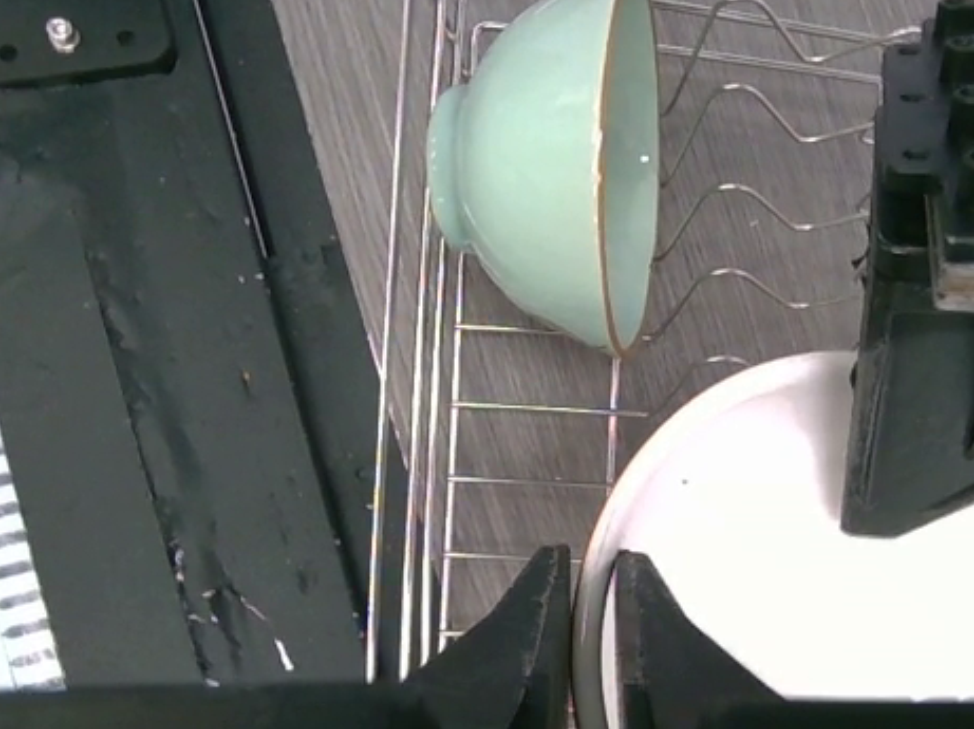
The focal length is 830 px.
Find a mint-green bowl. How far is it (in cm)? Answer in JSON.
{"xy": [544, 148], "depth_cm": 21.9}
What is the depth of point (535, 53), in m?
0.223
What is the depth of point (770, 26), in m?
0.373
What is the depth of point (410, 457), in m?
0.329
